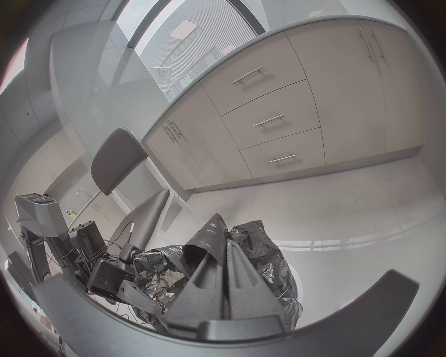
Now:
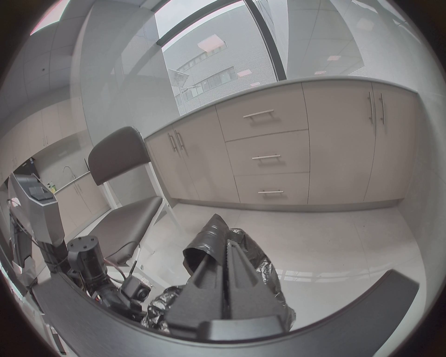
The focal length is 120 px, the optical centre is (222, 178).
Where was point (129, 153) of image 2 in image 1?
[125, 155]
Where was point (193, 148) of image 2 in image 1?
[191, 133]
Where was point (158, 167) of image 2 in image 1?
[164, 163]
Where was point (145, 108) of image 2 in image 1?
[135, 110]
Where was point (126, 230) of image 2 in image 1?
[136, 229]
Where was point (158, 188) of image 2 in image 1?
[163, 181]
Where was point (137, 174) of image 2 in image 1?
[144, 174]
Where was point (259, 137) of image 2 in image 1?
[255, 101]
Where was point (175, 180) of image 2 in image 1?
[183, 171]
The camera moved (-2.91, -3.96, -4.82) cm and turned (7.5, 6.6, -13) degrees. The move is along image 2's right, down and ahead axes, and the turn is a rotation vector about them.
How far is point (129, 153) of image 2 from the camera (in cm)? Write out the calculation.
Same point in image 1: (125, 155)
Lens distortion: too large to triangulate
Depth ~ 45.6 cm
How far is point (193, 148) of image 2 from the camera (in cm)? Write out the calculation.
Same point in image 1: (191, 133)
Lens distortion: small
Without the rotation = (191, 133) rotated by (-7.5, -6.6, 13) degrees = (187, 142)
Shift in x = 187 - 193 = -6 px, too small to triangulate
Depth ~ 80.4 cm
